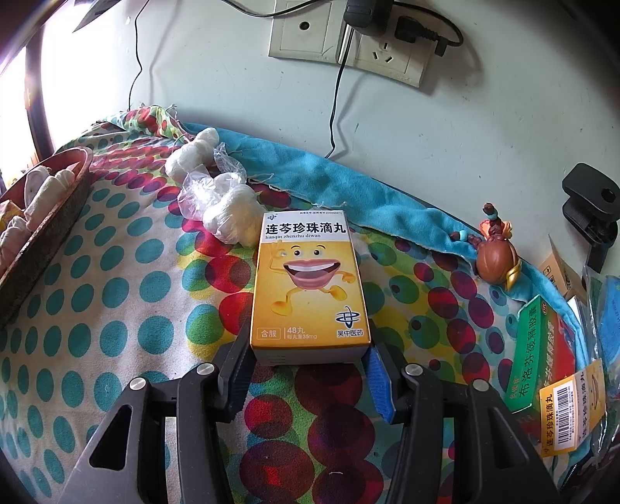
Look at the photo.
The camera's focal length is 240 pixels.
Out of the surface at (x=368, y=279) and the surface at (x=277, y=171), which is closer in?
Going with the surface at (x=368, y=279).

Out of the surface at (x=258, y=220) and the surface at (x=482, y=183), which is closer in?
Going with the surface at (x=258, y=220).

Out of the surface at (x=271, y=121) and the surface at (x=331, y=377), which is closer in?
Going with the surface at (x=331, y=377).

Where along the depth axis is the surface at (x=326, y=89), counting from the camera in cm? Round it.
Close to 21 cm.

